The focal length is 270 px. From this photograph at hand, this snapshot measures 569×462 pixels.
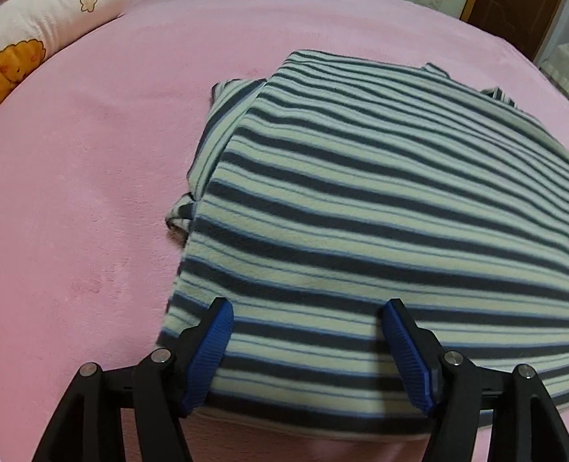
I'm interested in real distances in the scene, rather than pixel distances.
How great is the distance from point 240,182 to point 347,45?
0.304 m

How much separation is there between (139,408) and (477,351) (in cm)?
14.2

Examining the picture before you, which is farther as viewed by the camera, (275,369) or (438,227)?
(438,227)

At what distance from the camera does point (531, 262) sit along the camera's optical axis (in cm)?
11.8

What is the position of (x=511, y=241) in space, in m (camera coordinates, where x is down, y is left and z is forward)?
(0.006, -0.141, 0.126)

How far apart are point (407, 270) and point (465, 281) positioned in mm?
36

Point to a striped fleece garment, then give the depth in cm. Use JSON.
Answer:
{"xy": [393, 209], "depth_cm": 13.4}

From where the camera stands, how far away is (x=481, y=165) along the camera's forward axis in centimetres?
15.8

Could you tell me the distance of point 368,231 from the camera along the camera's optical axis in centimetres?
12.8

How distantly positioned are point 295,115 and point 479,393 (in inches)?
6.46

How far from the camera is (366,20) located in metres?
0.419

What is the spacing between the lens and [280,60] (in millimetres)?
258

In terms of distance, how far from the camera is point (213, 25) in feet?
1.126

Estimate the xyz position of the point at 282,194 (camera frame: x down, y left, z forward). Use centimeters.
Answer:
(-1.8, 0.1, 13.3)

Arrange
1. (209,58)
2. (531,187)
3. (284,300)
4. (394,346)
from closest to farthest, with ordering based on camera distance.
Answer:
(394,346) < (284,300) < (531,187) < (209,58)

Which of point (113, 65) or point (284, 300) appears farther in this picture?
point (113, 65)

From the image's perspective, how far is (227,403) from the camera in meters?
0.092

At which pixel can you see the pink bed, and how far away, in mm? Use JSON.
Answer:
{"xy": [86, 200], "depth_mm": 151}

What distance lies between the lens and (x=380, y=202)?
0.442 ft
